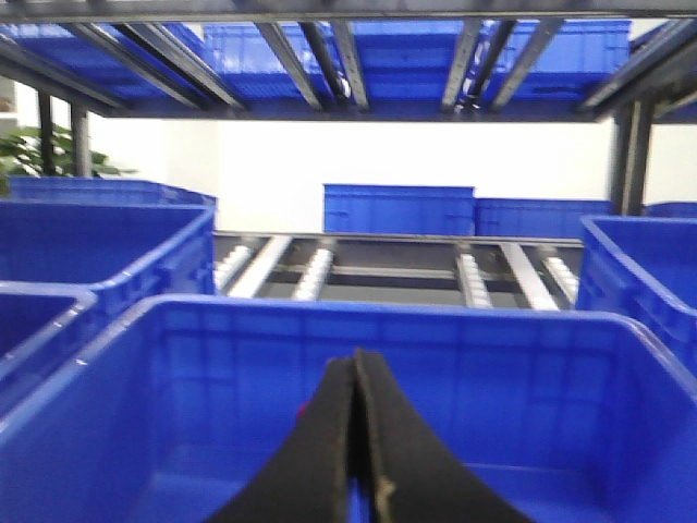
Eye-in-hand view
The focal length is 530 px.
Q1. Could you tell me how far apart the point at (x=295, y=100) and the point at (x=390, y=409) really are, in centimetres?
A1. Approximately 149.2 cm.

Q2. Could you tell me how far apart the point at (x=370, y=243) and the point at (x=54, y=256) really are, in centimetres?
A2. Approximately 52.9 cm.

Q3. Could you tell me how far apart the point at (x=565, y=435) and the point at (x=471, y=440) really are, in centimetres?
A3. Approximately 7.9 cm.

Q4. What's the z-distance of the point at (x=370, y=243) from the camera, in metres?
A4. Approximately 1.029 m.

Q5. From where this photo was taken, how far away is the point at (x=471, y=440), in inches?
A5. Approximately 18.4 in.

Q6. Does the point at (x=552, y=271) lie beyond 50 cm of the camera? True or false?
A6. True.

